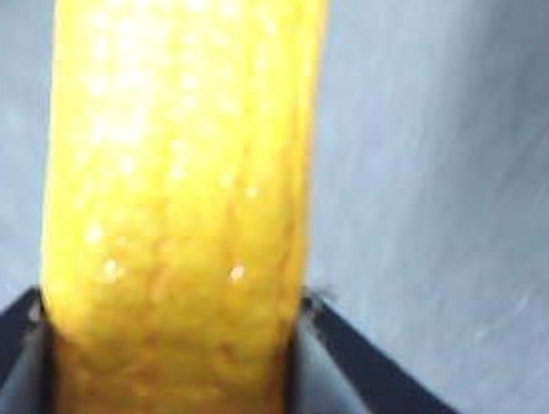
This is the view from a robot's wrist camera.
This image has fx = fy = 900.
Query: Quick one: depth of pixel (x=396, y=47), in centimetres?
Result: 33
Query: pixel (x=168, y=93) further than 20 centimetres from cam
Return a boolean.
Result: False
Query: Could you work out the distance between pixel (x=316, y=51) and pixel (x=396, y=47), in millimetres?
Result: 218
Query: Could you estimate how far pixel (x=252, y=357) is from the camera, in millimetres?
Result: 124
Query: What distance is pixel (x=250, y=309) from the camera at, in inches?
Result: 5
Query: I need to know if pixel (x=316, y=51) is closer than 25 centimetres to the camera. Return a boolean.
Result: True
